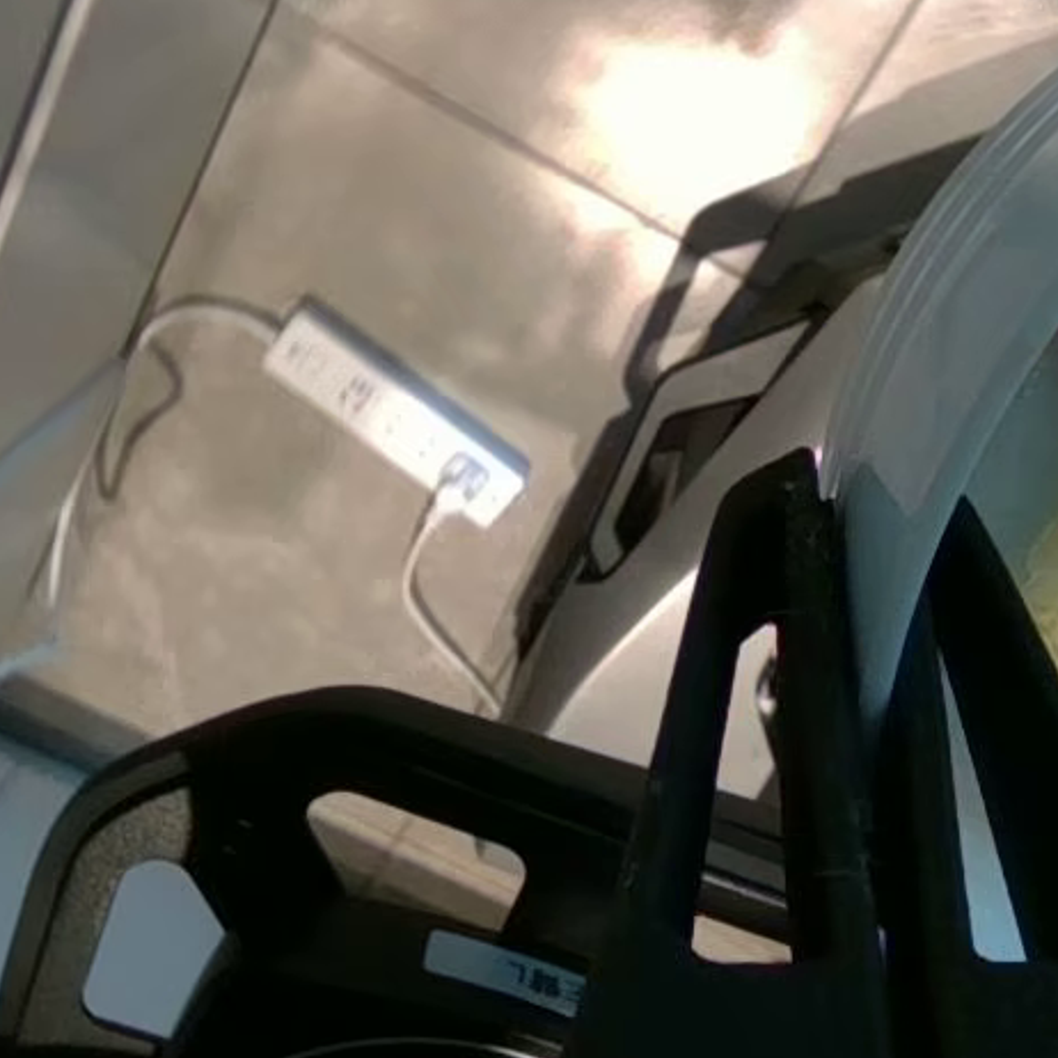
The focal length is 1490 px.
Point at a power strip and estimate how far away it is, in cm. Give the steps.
Position in the image: (330, 362)
Endpoints: (282, 330), (514, 498)
Size in the image = sqrt((514 - 282)**2 + (498 - 330)**2) = 286 px
Actual size ~ 20.9 cm
Depth = focal length * actual size / size in the image = 1490 * 20.9 / 286 = 108.9 cm
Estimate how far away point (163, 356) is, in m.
1.112
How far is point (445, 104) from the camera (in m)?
1.019
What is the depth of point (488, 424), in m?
1.134
